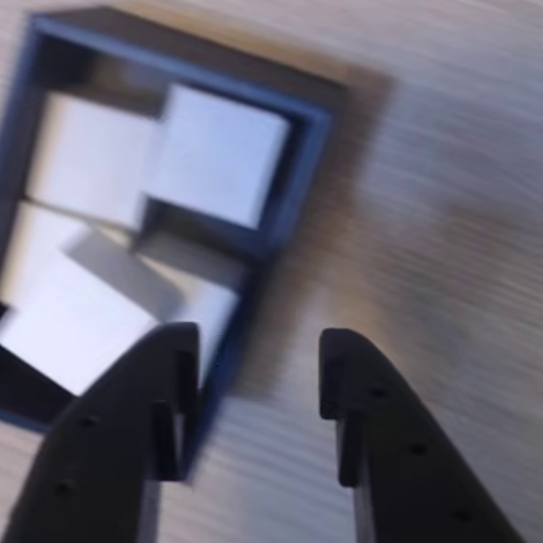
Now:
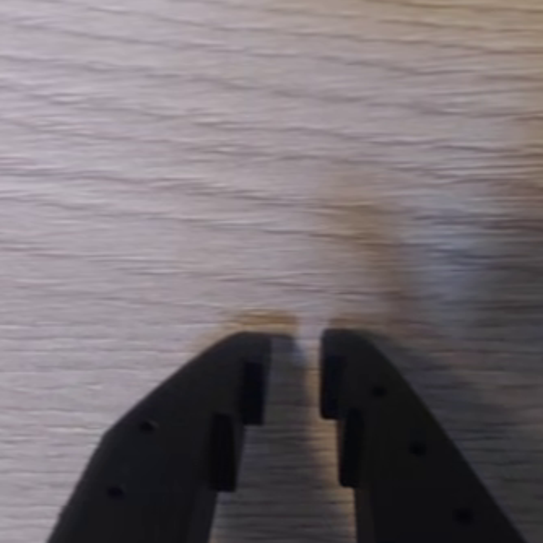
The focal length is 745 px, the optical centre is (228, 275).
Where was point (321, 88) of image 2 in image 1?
out of view
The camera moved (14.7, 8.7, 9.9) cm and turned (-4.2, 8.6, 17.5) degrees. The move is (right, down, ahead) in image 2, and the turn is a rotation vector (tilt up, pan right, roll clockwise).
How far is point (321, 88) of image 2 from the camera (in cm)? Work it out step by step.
Same point in image 1: out of view, so can't triangulate
Depth: about 11.3 cm
